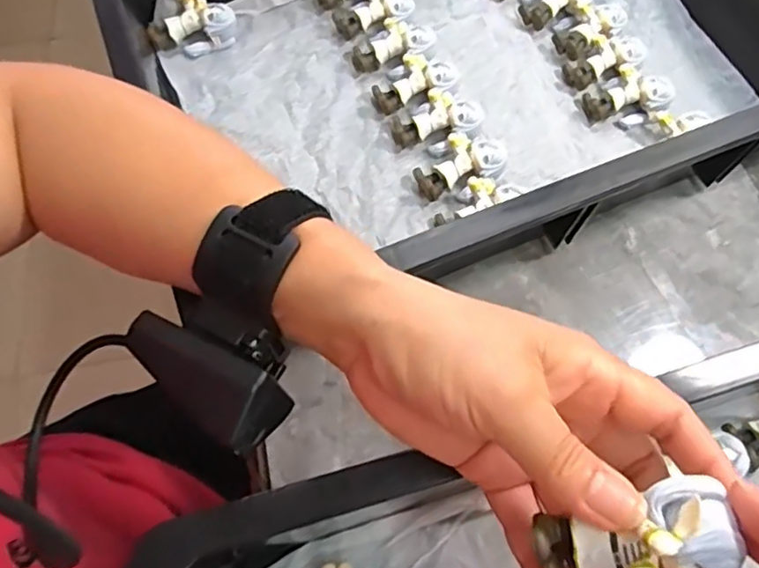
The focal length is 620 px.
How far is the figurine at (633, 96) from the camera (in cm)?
44.4
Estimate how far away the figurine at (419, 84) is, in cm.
44.3
